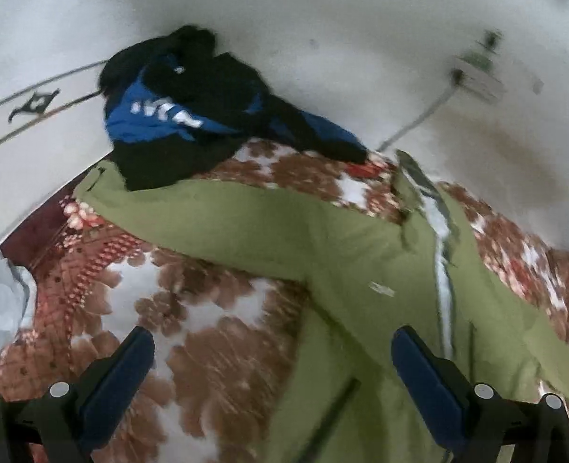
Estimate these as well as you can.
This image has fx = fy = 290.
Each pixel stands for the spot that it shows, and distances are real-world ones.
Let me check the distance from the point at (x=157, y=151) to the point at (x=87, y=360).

They're about 19.9 inches apart.

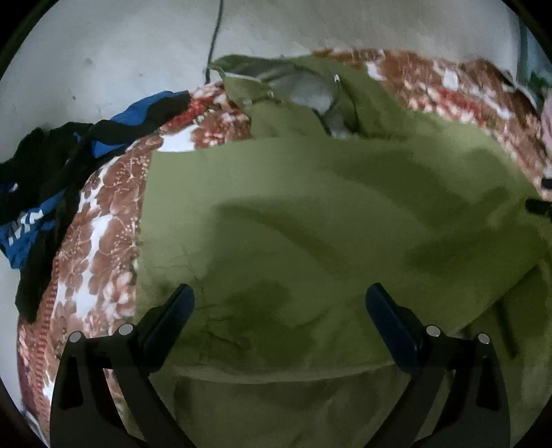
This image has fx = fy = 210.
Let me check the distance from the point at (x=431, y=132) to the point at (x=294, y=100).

They're about 9.2 inches apart.

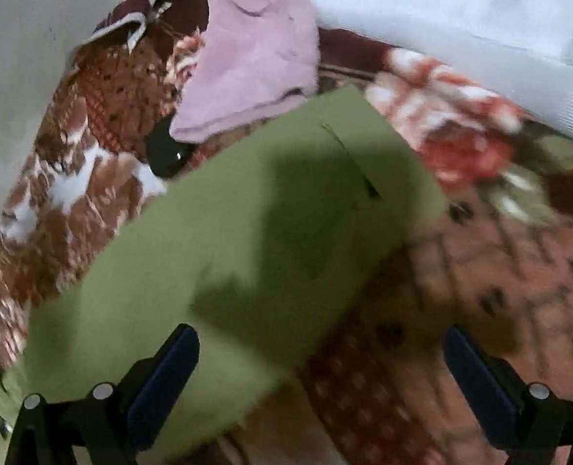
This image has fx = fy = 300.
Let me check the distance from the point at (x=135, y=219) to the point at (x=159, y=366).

They're about 8.8 inches apart.

